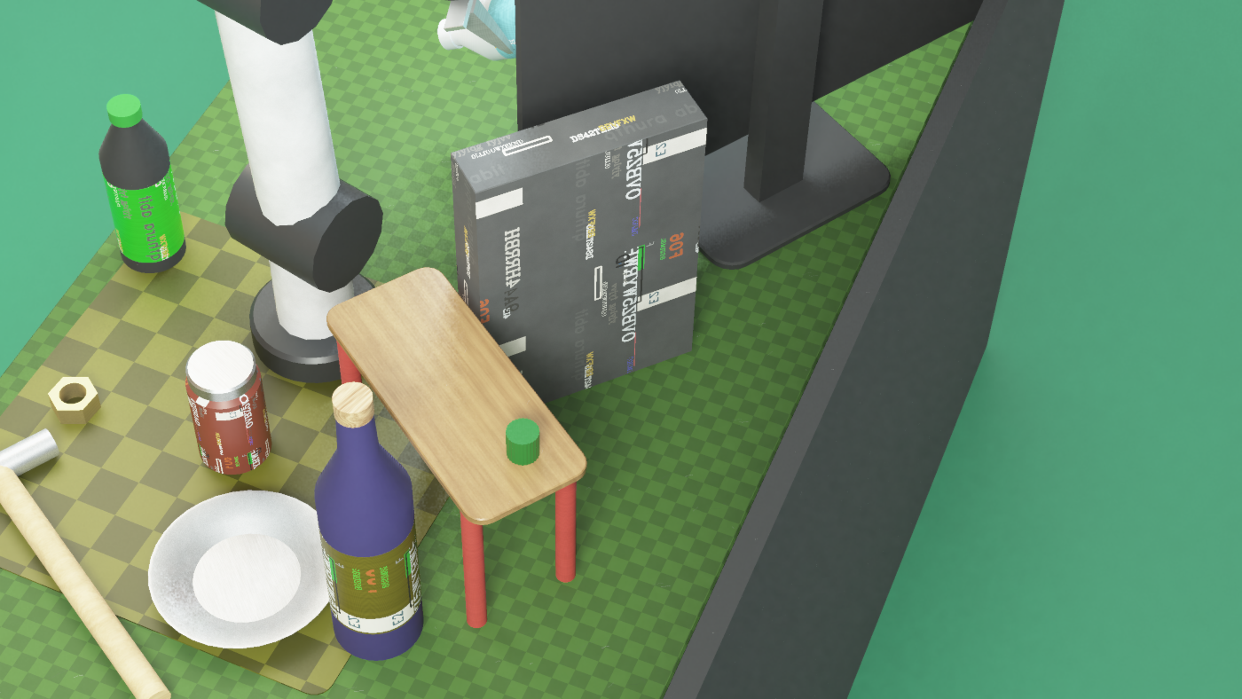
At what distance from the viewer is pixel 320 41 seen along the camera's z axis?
7.665ft

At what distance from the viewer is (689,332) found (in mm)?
2044

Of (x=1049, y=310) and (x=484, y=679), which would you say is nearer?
(x=484, y=679)

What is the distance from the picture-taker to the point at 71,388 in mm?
2007

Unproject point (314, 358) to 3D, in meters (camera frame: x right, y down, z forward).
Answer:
(-0.278, 0.008, 2.008)

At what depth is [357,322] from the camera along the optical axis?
1.85 metres

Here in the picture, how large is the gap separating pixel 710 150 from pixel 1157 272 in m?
1.06

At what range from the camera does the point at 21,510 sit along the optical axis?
190.5cm

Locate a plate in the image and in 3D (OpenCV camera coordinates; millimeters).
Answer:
(240,569), at (-325, 188, 1895)

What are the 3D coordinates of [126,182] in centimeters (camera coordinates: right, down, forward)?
(-45.1, -15.3, 202.3)

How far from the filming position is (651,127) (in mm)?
1830

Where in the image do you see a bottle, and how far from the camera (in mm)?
(368, 536), 1708 mm

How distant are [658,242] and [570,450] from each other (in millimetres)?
245

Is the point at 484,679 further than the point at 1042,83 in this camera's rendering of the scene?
No

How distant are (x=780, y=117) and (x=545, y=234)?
0.36m

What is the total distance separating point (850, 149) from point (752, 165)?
0.13 meters

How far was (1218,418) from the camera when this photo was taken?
2809 millimetres

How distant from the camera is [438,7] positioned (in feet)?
7.79

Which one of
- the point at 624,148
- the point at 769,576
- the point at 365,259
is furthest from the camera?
the point at 365,259
